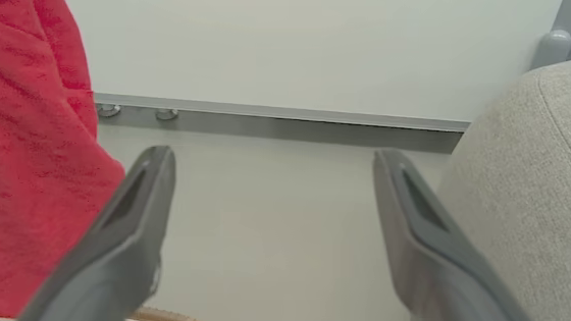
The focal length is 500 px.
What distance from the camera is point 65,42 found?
22.7 centimetres

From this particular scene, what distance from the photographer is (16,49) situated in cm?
20.3

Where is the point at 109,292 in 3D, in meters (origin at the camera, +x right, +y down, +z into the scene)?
(-0.027, 0.020, 0.077)

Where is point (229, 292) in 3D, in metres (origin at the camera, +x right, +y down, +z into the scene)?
(-0.067, 0.160, 0.617)

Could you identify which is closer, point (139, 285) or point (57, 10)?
point (139, 285)

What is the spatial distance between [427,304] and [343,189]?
0.678m

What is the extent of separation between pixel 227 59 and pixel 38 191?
512mm

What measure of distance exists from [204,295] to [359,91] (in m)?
0.360

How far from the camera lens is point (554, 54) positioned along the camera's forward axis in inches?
26.03

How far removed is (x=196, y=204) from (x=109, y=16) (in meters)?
0.298

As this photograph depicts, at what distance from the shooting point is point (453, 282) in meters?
0.077

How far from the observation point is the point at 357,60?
2.318 feet

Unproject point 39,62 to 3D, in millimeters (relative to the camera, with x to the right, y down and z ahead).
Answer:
(-109, -43, 212)

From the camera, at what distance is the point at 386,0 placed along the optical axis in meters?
0.645

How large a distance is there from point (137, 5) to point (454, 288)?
68.6 cm

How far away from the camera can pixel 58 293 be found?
0.073m

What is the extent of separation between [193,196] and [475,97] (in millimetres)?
434

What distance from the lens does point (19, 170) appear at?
0.229 m

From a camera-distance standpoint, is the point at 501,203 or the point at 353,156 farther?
the point at 353,156

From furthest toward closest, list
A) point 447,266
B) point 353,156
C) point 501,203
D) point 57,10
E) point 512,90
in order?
1. point 353,156
2. point 512,90
3. point 501,203
4. point 57,10
5. point 447,266

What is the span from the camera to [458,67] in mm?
702

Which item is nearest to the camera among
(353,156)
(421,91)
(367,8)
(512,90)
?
(512,90)

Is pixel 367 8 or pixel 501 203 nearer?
pixel 501 203
